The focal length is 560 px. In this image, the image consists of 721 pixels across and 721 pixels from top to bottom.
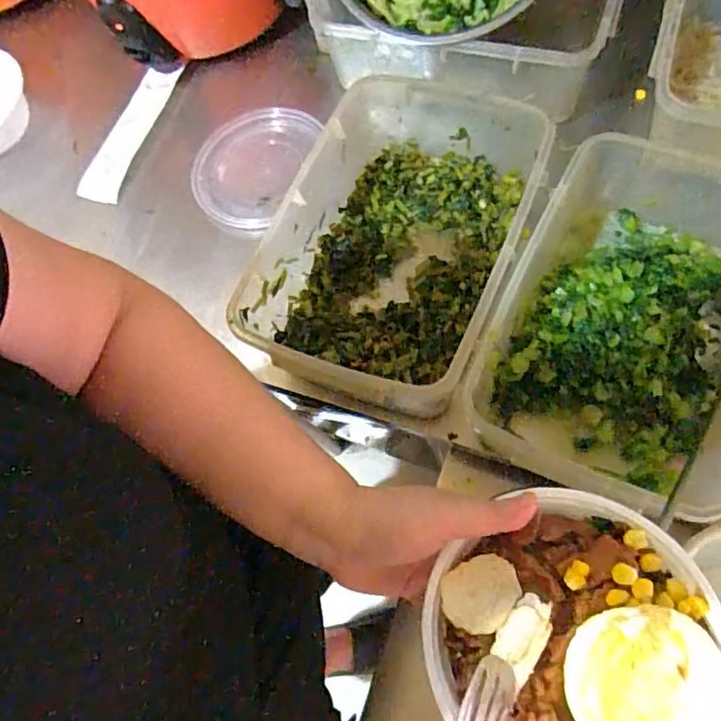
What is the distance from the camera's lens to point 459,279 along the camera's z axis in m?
0.57

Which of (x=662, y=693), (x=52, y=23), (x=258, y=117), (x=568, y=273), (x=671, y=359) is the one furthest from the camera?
(x=52, y=23)

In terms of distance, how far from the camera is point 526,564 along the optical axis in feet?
1.02

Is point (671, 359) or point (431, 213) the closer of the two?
point (671, 359)

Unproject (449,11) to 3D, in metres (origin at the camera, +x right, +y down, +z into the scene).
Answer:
(0.097, -0.372, 0.618)

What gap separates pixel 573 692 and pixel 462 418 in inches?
10.85

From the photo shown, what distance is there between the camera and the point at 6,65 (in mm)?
754

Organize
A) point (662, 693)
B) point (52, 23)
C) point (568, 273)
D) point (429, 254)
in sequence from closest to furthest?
point (662, 693)
point (568, 273)
point (429, 254)
point (52, 23)

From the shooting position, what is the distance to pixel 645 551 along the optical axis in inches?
11.94

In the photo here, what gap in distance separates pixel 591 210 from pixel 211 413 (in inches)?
17.96

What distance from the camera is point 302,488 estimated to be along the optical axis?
13.20 inches

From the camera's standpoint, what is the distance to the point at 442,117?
0.59 meters

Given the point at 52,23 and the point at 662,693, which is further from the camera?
the point at 52,23

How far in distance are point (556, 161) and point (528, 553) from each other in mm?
462

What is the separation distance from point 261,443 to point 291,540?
0.06 metres

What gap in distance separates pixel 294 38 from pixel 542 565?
70.6 centimetres

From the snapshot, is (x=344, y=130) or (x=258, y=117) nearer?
(x=344, y=130)

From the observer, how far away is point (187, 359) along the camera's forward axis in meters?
0.35

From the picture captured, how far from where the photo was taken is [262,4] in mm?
722

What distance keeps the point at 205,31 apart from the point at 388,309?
456 mm

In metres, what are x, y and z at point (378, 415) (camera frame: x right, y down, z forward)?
(0.019, 0.055, 0.553)

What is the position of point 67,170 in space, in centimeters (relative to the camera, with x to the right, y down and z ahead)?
(-36.3, -23.4, 74.6)

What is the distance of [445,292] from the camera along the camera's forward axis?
56.3cm
